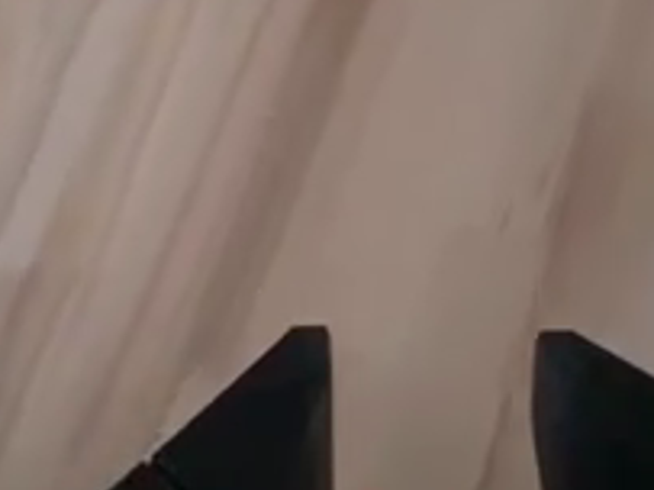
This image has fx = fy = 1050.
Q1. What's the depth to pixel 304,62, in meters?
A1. 0.487 m.

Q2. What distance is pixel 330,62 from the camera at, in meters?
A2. 0.483 m.

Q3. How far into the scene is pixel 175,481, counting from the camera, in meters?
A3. 0.072 m.

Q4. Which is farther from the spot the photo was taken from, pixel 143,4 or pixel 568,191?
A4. Pixel 143,4.

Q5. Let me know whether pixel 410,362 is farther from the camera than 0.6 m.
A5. No.

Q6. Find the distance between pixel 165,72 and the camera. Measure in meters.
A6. 0.510 m.

